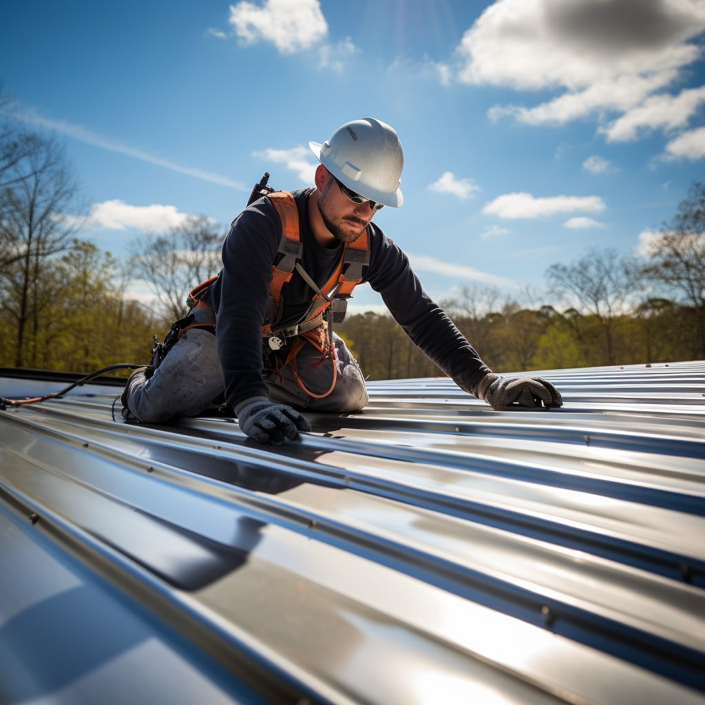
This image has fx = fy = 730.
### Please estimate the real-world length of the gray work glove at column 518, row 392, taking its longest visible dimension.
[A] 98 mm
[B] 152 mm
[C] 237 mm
[C] 237 mm

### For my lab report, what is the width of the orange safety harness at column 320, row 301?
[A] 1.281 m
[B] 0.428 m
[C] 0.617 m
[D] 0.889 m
[B] 0.428 m

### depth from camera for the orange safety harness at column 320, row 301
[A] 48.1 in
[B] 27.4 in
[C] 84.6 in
[C] 84.6 in

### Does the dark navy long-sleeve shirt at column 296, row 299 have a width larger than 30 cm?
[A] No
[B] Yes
[B] Yes

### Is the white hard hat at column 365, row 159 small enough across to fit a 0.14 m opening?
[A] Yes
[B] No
[B] No

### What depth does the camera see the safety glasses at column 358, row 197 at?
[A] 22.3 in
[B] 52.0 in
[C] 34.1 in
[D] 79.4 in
[D] 79.4 in

